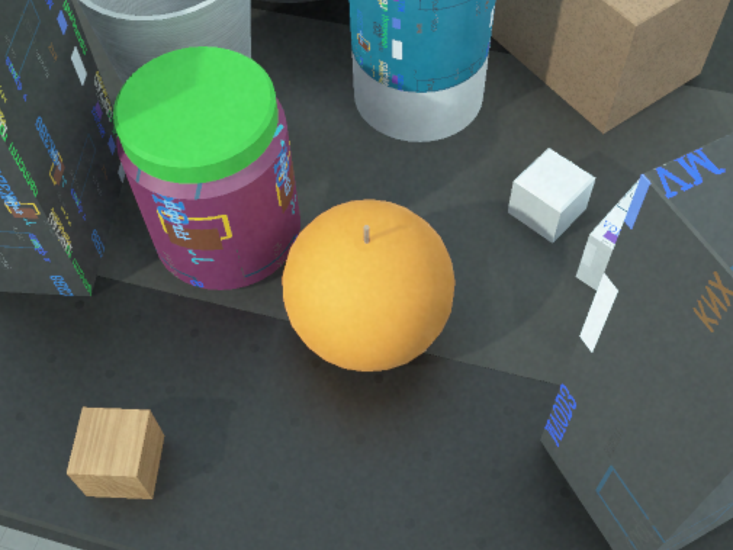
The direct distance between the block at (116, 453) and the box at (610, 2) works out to 31.7 cm.
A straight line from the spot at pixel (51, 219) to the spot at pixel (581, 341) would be 23.7 cm long.
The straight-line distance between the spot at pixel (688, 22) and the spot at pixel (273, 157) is 23.8 cm.
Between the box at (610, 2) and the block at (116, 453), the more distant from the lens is the box.
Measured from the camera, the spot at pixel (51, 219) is 39.9 cm away.
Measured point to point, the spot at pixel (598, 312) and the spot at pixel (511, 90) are 25.3 cm apart.
